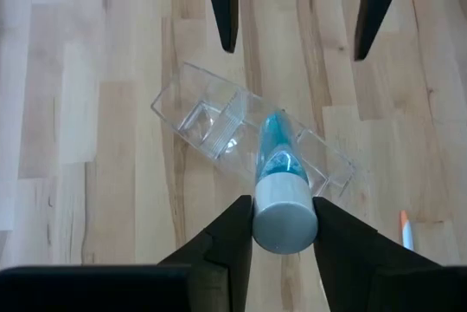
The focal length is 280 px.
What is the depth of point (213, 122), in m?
0.33
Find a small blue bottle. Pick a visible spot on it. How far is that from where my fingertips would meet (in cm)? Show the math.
Where the fingertips would meet: at (281, 207), depth ≈ 11.0 cm
Small blue bottle: at (284, 217), depth ≈ 9.0 cm
Ahead = object depth - fingertip depth = 9.0 - 11.0 = -2.0 cm
Right of the fingertips ≈ -0.1 cm
Down from the fingertips ≈ 0.0 cm
Total distance = √(ahead² + right² + down²) = √((-2.0)² + (-0.1)² + 0.0²) = 2.0 cm
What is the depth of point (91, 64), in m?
0.34
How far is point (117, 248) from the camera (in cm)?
29.9
